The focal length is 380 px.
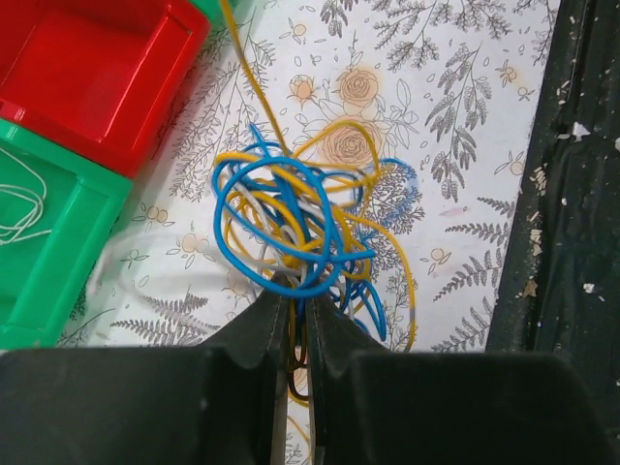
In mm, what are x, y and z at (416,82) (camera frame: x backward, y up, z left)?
(-254, 103, -77)

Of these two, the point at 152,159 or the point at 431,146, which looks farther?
the point at 152,159

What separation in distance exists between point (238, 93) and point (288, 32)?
0.058m

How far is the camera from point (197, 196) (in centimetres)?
26.5

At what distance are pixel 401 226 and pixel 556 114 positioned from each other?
0.124 m

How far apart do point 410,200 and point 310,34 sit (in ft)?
0.467

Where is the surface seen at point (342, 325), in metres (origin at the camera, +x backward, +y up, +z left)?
(-0.092, -0.022, -0.010)

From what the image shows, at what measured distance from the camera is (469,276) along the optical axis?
8.93 inches

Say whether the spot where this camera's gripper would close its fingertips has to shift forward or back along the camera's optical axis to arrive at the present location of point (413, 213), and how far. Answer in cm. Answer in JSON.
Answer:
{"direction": "forward", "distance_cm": 9.0}

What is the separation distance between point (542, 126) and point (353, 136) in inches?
4.72

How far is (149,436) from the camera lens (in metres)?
0.030

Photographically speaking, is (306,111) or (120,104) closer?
(120,104)

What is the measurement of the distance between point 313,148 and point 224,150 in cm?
6.3

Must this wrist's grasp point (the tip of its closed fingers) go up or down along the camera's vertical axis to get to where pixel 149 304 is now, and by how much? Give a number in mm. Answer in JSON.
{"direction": "down", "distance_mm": 28}

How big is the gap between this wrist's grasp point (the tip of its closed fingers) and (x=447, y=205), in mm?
132

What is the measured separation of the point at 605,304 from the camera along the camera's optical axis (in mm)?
216

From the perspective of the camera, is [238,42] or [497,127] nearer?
[497,127]

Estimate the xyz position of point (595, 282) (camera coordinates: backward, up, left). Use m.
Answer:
(-0.219, -0.027, -0.171)

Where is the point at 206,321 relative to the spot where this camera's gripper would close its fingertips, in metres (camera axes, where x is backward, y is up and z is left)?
(-0.098, -0.038, 0.061)

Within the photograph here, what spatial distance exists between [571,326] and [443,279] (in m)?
0.076

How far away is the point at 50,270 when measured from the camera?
0.741 ft

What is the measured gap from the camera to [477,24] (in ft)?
0.836

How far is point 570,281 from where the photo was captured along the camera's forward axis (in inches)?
8.75

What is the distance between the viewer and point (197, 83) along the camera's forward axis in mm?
282

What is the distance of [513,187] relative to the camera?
0.761 feet
